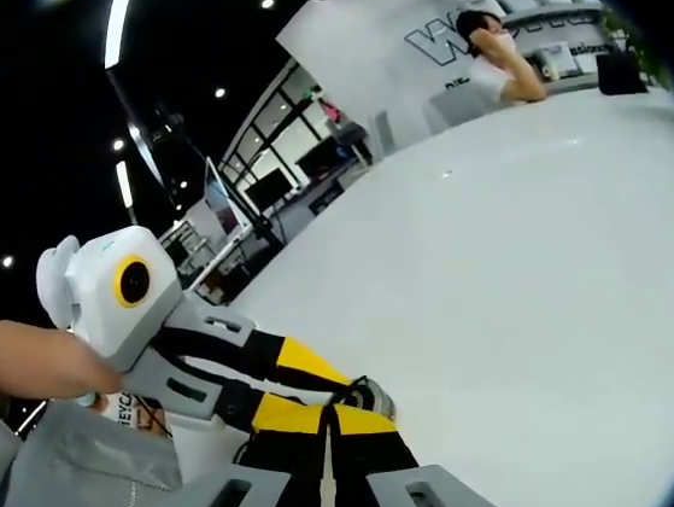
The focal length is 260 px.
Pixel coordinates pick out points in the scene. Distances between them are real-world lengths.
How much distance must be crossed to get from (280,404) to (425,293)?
14.6 cm

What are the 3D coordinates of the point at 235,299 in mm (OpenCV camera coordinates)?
(-255, 114, 600)

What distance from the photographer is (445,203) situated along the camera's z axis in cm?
33.0

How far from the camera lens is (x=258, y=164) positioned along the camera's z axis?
4.263 m

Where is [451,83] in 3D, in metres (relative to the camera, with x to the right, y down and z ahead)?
(1.026, -1.548, 1.765)

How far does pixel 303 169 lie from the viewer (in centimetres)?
347.9

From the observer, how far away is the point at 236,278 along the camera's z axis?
126.68 inches

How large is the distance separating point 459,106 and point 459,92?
0.093m

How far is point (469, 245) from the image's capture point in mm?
220

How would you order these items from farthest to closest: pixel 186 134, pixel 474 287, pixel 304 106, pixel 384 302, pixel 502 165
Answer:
pixel 304 106 > pixel 186 134 > pixel 502 165 > pixel 384 302 > pixel 474 287

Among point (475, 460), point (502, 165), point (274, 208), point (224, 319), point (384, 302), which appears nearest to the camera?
point (475, 460)

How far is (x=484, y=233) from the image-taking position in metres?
0.220

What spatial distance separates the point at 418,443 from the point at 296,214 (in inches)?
85.37

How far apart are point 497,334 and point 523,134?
0.479 metres

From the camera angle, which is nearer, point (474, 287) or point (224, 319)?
point (224, 319)

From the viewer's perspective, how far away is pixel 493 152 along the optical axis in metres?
0.389

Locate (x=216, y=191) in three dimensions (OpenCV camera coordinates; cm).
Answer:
(-37.6, -20.3, 72.9)

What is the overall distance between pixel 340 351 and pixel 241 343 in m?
0.096

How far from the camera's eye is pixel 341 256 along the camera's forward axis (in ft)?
1.295

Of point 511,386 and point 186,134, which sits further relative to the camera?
point 186,134

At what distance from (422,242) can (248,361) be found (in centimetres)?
22.2

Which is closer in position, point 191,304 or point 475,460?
point 475,460

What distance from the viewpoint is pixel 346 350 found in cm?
20.3
